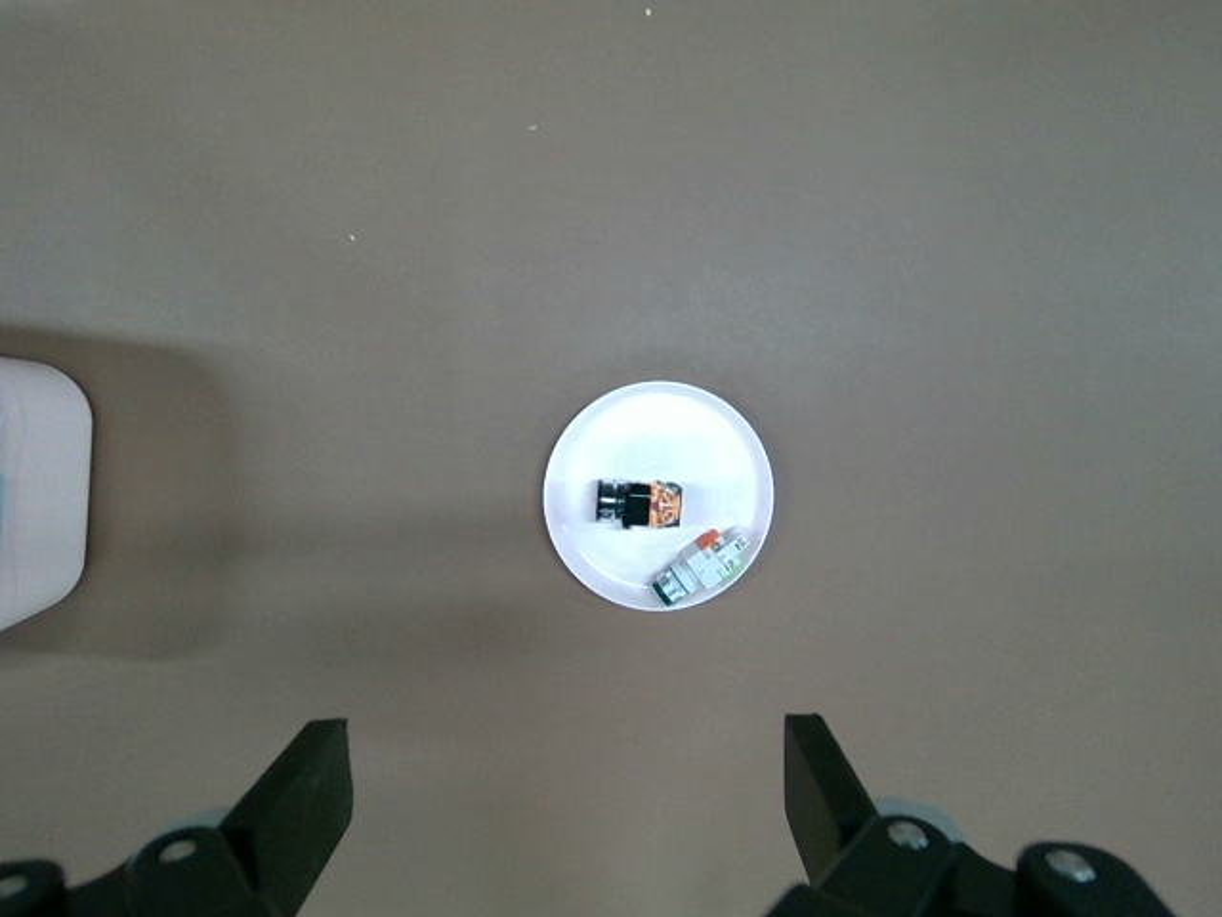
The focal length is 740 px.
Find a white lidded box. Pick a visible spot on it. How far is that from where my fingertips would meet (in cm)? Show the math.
Where the fingertips would meet: pixel (566, 730), depth ≈ 16.4 cm
White lidded box: pixel (37, 497), depth ≈ 50.5 cm
Ahead = object depth - fingertip depth = 50.5 - 16.4 = 34.1 cm
Right of the fingertips ≈ -38.8 cm
Down from the fingertips ≈ -3.5 cm
Distance = sqrt(ahead^2 + right^2 + down^2) = sqrt(34.1^2 + (-38.8)^2 + (-3.5)^2) = 51.8 cm
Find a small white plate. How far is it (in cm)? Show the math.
Pixel: (659, 430)
Edges: (543, 496), (774, 496)
Size in pixels = 774 - 543 = 231 px
Actual size ≈ 18.6 cm
Depth = focal length * actual size / size in pixels = 740 * 18.6 / 231 = 59.6 cm
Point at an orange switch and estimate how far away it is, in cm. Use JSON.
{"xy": [634, 507], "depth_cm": 57.6}
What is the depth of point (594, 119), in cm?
58.4
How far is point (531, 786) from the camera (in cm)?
61.8
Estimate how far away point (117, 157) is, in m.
0.575
